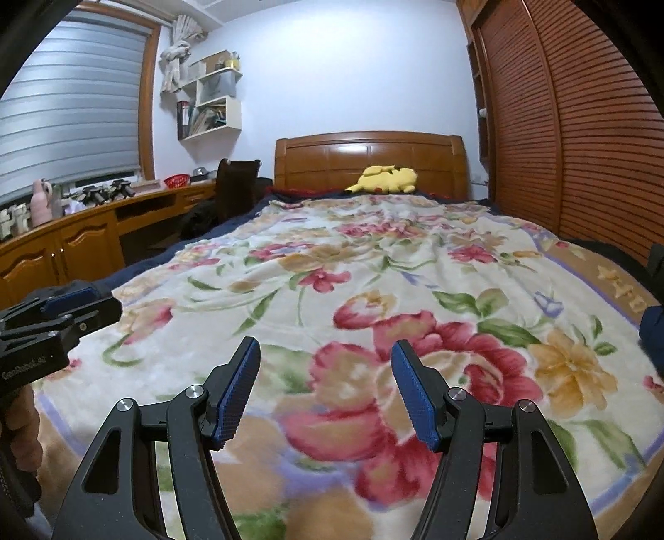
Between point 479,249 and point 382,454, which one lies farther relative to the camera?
point 479,249

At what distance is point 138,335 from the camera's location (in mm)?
324

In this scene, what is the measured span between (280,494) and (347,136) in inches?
80.02

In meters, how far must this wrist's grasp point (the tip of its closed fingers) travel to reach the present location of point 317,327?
0.23

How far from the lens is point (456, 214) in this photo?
113.7 centimetres

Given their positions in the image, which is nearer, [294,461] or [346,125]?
[294,461]

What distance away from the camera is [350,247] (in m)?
0.67

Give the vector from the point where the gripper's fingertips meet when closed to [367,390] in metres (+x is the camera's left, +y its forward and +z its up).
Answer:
(-0.043, 0.106, -0.079)

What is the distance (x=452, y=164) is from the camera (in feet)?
5.27

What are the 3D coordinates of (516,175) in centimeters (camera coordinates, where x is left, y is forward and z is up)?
(-105.1, 102.5, 54.7)

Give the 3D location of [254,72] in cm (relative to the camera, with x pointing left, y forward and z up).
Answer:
(61.9, 167.2, 179.6)

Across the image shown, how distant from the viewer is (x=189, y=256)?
732mm

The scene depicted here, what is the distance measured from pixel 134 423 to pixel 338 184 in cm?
188.3

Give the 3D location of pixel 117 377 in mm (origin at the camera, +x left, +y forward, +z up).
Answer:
(271, 233, -134)

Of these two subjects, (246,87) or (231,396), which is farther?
(246,87)

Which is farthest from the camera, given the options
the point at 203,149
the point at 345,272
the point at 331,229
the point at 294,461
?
the point at 203,149

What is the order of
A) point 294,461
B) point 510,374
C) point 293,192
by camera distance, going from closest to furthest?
point 294,461 → point 510,374 → point 293,192

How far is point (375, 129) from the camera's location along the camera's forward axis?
67.73 inches

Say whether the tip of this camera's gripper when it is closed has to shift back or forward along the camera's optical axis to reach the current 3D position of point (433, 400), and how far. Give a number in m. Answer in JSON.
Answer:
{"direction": "back", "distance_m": 0.058}

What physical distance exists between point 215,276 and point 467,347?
20.27 inches

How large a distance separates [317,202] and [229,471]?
4.903 ft

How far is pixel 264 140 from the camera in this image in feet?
6.27

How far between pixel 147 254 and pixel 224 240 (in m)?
0.76

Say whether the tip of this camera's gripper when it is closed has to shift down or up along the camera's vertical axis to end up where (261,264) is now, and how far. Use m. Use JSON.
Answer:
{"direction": "up", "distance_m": 0.062}

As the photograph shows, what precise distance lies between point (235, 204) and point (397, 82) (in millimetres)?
1563

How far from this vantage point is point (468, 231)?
0.78m

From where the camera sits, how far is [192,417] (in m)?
0.06
